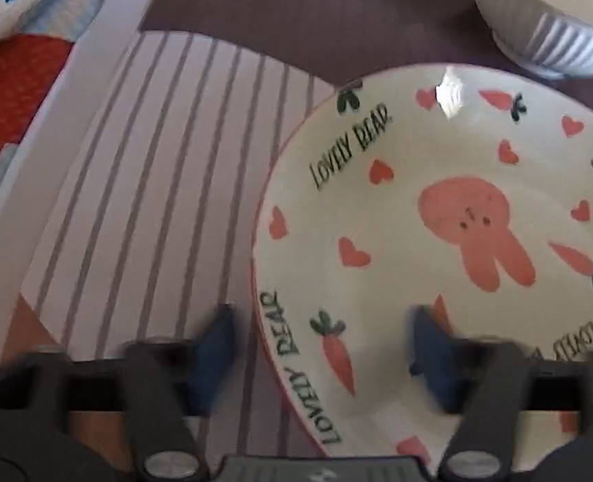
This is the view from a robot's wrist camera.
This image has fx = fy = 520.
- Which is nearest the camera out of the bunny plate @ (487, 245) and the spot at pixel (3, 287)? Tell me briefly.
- Looks like the spot at pixel (3, 287).
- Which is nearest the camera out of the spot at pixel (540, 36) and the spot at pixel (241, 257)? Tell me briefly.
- Looks like the spot at pixel (241, 257).
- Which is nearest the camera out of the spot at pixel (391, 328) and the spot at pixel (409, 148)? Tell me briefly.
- Looks like the spot at pixel (391, 328).
